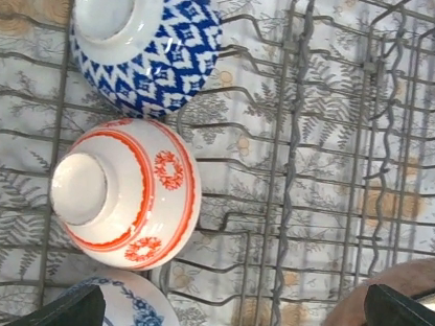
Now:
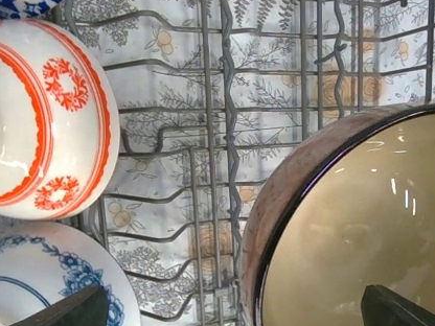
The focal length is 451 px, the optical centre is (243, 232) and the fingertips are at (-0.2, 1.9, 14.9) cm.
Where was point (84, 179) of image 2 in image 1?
[165, 242]
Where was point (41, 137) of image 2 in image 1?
[143, 205]
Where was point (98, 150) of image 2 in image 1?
[181, 222]
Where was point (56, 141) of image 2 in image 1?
[153, 210]
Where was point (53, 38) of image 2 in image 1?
[165, 135]
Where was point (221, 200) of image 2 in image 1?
[267, 280]
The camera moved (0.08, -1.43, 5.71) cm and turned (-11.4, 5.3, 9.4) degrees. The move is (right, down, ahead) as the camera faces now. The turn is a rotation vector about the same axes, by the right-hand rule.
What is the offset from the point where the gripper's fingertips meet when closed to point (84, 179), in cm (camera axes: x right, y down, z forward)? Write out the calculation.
In image 1: (165, 242)
Lens distortion: small
Without the rotation = (165, 242) rotated by (11.4, -5.3, -9.4) degrees = (115, 168)
Disparity in x = 115 - 84 = 31 px
Pixels from centre = 115 - 243 = -128 px
Depth = (focal length · move right - pixels from centre · move ahead) / disparity = (451 · 0.08 - (-128) · 5.71) / 31 = (36.08 - (-730.88)) / 31 = 766.96 / 31 = 24.7 cm
Right of the camera = (x - centre x) · depth / focal length = (84 - 243) · 24.7 / 451 = -8.7 cm
Down from the camera = (y - centre y) · depth / focal length = (179 - 232) · 24.7 / 451 = -2.9 cm
From the fingertips = (right, down, depth) - fingertips = (-8.7, -2.9, 24.7) - (-0.2, 1.9, 14.9) = (-8.5, -4.8, 9.8) cm
Would the fingertips close on that exact spot? no
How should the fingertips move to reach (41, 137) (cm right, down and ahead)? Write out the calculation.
In image 1: (143, 205)
Lens distortion: small
Without the rotation = (143, 205) rotated by (11.4, -5.3, -9.4) degrees = (84, 133)
Disparity in x = 84 - 41 = 43 px
Pixels from centre = 84 - 243 = -159 px
Depth = (focal length · move right - pixels from centre · move ahead) / disparity = (451 · 0.08 - (-159) · 5.71) / 43 = (36.08 - (-907.89)) / 43 = 943.97 / 43 = 22.0 cm
Right of the camera ≈ -10.0 cm
Down from the camera ≈ -4.7 cm
From the fingertips = (right, down, depth) - fingertips = (-10.0, -4.7, 22.0) - (-0.2, 1.9, 14.9) = (-9.8, -6.6, 7.1) cm
Would the fingertips close on that exact spot? no
